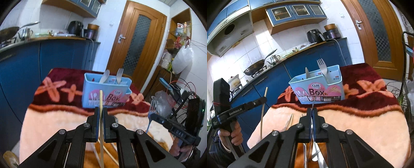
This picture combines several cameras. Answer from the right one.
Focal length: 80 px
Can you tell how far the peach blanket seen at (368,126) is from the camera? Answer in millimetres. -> 137
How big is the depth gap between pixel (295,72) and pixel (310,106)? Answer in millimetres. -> 544
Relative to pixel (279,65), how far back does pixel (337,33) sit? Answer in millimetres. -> 361
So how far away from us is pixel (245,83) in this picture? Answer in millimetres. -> 924
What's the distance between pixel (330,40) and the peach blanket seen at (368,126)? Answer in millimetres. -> 1338
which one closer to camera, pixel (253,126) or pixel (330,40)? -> pixel (253,126)
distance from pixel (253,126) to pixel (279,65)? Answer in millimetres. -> 779
